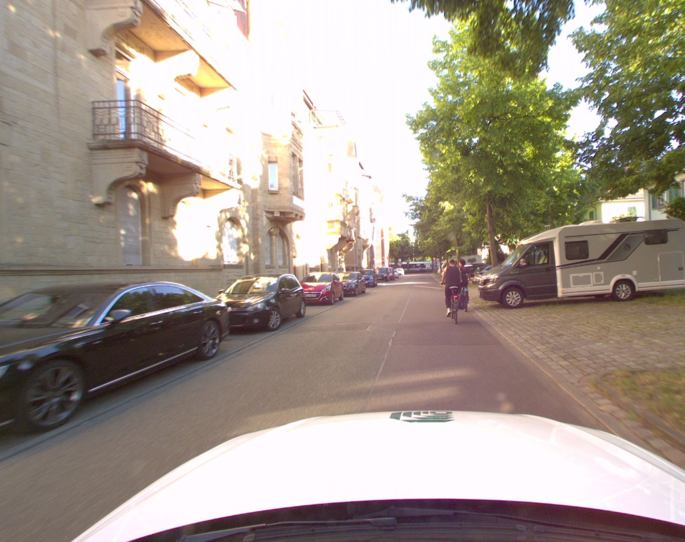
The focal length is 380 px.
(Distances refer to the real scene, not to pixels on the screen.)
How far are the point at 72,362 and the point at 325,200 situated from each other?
87.4 feet

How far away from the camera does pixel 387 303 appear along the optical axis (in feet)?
55.7

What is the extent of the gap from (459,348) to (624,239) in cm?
846

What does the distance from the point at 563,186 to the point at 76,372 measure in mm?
24176

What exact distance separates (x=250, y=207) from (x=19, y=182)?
34.4 ft

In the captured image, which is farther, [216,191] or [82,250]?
[216,191]

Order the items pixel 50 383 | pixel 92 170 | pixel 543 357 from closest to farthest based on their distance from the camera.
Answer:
1. pixel 50 383
2. pixel 543 357
3. pixel 92 170

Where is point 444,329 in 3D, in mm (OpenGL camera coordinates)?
(2525, -1412, -9048)

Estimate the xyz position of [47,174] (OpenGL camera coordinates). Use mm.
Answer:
(-5754, 1923, -8988)

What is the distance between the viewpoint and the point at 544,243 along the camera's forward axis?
11.8m

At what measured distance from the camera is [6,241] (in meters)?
8.26

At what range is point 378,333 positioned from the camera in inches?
356

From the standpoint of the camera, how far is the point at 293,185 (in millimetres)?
20004

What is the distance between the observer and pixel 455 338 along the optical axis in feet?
25.7

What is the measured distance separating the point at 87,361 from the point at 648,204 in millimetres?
30979

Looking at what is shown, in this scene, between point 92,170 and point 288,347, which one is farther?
point 92,170

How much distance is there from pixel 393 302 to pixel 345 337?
9.00 metres

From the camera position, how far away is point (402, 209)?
28.7 meters

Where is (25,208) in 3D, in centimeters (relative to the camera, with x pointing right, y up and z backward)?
(-583, 117, -855)

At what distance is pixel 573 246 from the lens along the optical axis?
1141cm

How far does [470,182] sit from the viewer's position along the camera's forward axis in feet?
53.0

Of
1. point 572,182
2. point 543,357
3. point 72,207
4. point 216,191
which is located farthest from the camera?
point 572,182

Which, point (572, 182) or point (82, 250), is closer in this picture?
point (82, 250)
